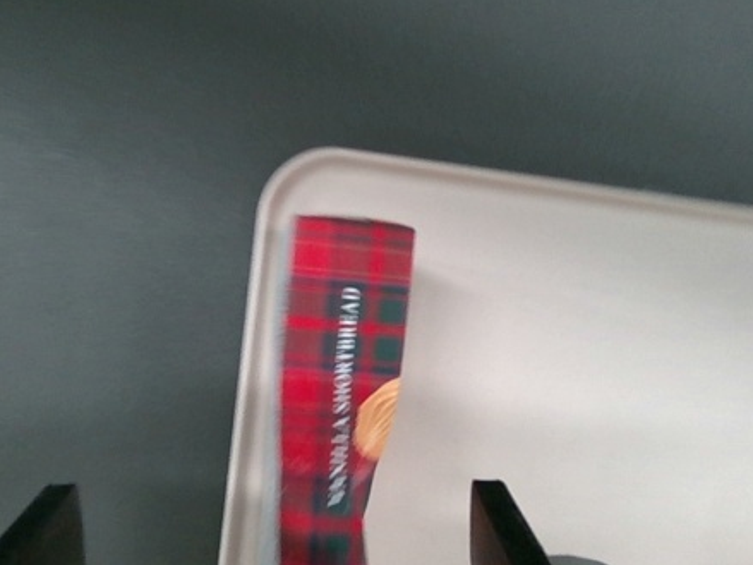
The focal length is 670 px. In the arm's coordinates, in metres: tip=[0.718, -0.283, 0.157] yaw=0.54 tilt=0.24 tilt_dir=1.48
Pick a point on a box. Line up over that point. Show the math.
Box: pixel (343, 411)
Going straight down, the gripper lands at: (248, 396)
Error right in the image: about 0.026 m
Error up in the image: about 0.009 m (measured parallel to the ground, though from here the point appears below the landing spot)
Image right, in the arm's axes = (cos(yaw), sin(yaw)) = (cos(0.54), sin(0.54)) = (0.858, 0.514)
Image up, in the arm's axes = (-sin(yaw), cos(yaw)) = (-0.514, 0.858)
Move = error right * image right + error up * image up = 0.026 * (0.858, 0.514) + 0.009 * (-0.514, 0.858) = (0.018, 0.021) m
Target = tip + move = (0.718, -0.283) + (0.018, 0.021) = (0.736, -0.262) m
Length of the move = sqrt(0.018^2 + 0.021^2) = 0.028 m
Lined up to begin with (within 0.02 m)? 0.028 >= 0.02, so no
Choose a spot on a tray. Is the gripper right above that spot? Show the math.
Tray: pixel (623, 366)
Going straight down, the gripper lands at: (248, 396)
Error right in the image: about 0.188 m
Error up in the image: about 0.008 m
Image right, in the arm's axes = (cos(yaw), sin(yaw)) = (cos(0.54), sin(0.54)) = (0.858, 0.514)
Image up, in the arm's axes = (-sin(yaw), cos(yaw)) = (-0.514, 0.858)
Move = error right * image right + error up * image up = 0.188 * (0.858, 0.514) + 0.008 * (-0.514, 0.858) = (0.157, 0.103) m
Target = tip + move = (0.718, -0.283) + (0.157, 0.103) = (0.875, -0.180) m
Length of the move = sqrt(0.157^2 + 0.103^2) = 0.188 m
Lined up (within 0.02 m)? 0.188 >= 0.02, so no
